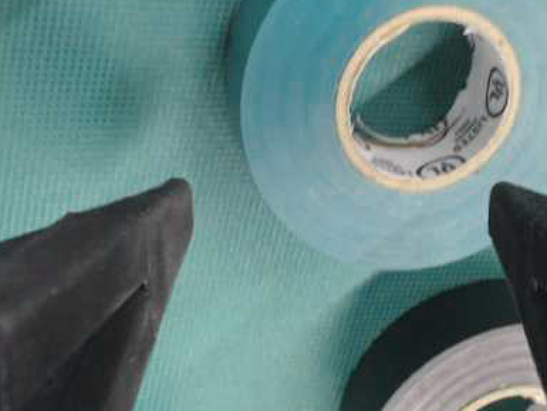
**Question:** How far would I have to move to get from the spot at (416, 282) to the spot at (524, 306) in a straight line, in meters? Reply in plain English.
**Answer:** About 0.060m apart.

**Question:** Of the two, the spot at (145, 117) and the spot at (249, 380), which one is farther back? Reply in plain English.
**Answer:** The spot at (249, 380) is deeper.

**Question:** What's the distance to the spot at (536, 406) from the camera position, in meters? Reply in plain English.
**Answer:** Around 0.229m.

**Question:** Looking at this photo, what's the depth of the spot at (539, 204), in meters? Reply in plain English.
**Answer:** The camera is 0.143m from the spot at (539, 204).

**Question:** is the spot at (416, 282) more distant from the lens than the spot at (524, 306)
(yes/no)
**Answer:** yes

